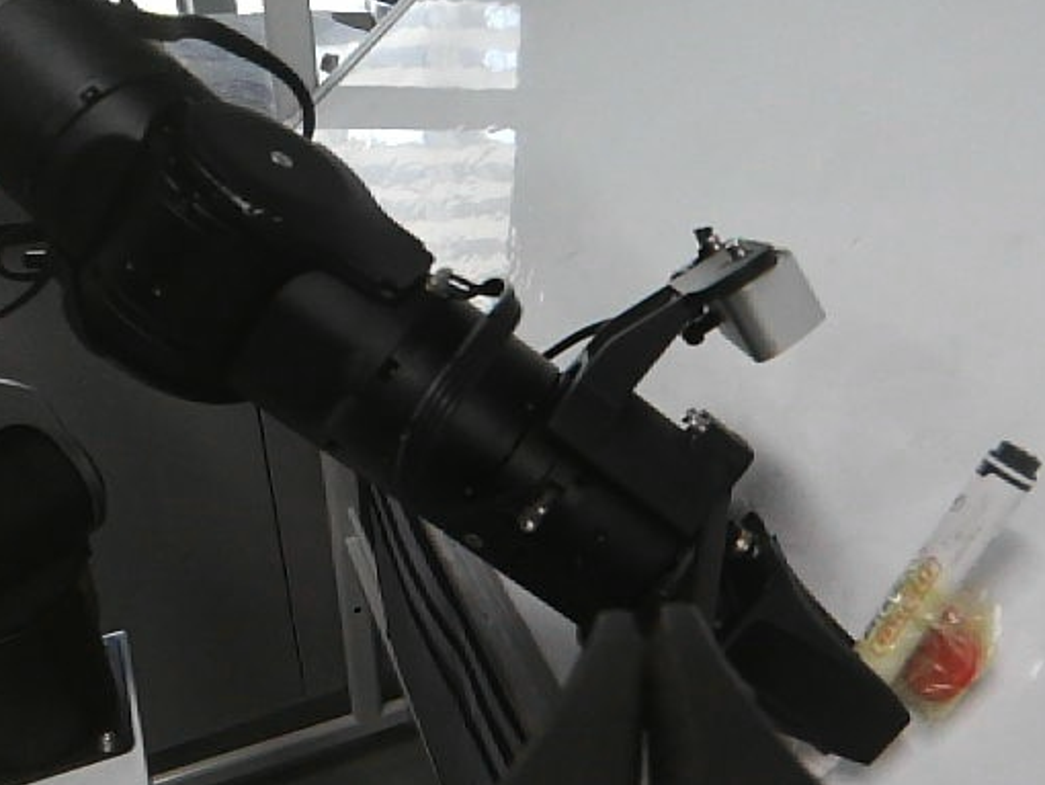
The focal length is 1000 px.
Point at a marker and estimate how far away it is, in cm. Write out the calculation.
Position in the image: (992, 494)
Endpoints: (925, 543), (967, 573)
Size in the image = √((967 - 925)² + (573 - 543)²) = 52 px
Physical size ≈ 1.6 cm
Distance = focal length · physical size / size in the image = 1000 · 1.6 / 52 = 30.8 cm
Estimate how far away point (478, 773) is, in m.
0.671
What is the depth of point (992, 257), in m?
0.369
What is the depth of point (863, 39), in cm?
46.5
